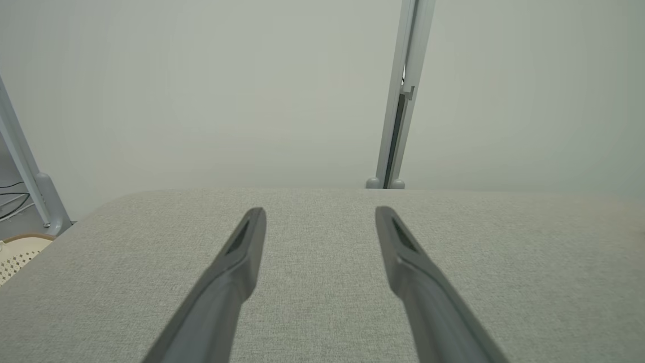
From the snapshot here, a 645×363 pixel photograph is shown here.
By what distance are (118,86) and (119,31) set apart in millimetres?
130

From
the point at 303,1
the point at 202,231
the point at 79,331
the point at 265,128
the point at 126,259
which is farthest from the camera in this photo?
the point at 265,128

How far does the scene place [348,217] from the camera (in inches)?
15.62

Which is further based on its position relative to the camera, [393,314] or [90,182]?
[90,182]

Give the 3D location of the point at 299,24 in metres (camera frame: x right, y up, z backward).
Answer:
(-0.054, 0.368, -0.655)

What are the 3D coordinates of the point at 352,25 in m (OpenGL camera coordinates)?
(0.072, 0.369, -0.658)

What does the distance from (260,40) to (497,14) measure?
565 millimetres

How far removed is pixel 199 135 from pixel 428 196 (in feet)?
2.019

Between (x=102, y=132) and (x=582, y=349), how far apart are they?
3.351 feet

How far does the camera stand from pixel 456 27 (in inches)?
25.76

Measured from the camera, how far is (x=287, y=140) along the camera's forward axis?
2.551ft

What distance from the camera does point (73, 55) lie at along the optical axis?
2.161 ft

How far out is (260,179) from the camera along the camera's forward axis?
826 mm

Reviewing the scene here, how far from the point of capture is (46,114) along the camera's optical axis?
71.6cm

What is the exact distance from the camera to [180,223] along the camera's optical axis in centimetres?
37.7

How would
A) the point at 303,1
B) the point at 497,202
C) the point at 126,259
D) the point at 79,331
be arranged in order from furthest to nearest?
the point at 303,1 > the point at 497,202 > the point at 126,259 > the point at 79,331

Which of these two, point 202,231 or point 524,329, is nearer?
point 524,329

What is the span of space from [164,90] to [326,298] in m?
0.693

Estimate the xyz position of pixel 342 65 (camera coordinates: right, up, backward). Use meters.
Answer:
(0.051, 0.289, -0.696)

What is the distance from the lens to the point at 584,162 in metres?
0.807

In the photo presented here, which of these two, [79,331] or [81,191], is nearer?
[79,331]

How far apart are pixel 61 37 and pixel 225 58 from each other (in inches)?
15.30

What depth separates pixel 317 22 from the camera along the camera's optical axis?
2.145 feet
